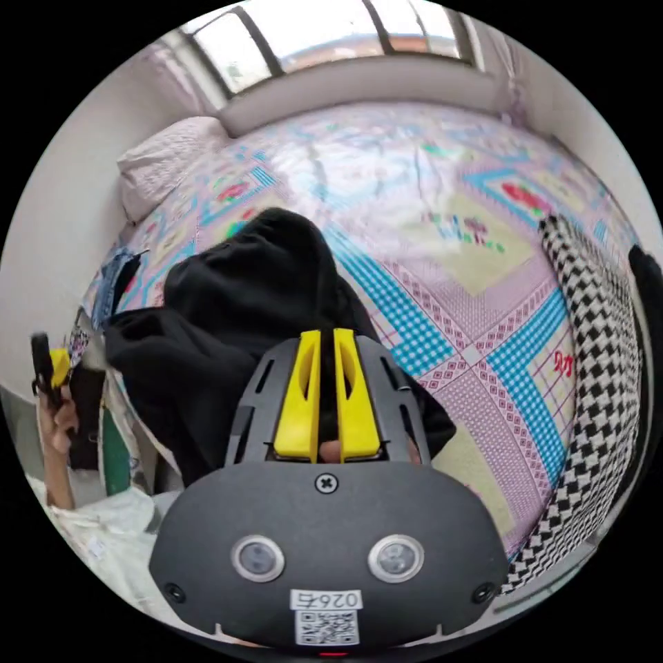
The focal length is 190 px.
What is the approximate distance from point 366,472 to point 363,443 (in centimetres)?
1.5

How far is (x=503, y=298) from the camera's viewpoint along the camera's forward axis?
17.4cm

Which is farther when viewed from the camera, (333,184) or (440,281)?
(333,184)

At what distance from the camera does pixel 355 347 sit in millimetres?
103

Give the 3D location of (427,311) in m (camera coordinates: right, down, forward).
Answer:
(0.100, -0.027, 0.195)

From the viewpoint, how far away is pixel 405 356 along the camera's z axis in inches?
7.34

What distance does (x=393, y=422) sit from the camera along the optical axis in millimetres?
68

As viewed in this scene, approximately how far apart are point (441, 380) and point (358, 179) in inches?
14.77

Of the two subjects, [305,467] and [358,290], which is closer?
[305,467]

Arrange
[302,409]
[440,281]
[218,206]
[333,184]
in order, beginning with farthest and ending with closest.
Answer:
[218,206]
[333,184]
[440,281]
[302,409]

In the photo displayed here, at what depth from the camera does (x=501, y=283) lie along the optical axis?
180 millimetres

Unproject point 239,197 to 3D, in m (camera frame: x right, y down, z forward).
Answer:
(-0.255, -0.373, 0.410)

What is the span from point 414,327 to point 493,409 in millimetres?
120

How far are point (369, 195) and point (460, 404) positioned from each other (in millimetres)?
334

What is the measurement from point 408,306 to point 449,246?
111mm

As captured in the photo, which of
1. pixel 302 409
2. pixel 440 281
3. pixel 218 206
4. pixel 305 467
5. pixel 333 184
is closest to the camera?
pixel 305 467

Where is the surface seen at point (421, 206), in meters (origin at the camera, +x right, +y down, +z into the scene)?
(0.136, -0.200, 0.245)

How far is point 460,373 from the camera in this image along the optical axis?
166mm

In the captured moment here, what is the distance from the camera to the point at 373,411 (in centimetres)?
7.3

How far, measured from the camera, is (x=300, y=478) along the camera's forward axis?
46mm

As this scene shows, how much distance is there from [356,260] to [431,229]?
0.388ft

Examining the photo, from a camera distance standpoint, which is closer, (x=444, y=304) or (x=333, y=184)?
(x=444, y=304)

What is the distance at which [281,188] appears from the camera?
0.363 meters
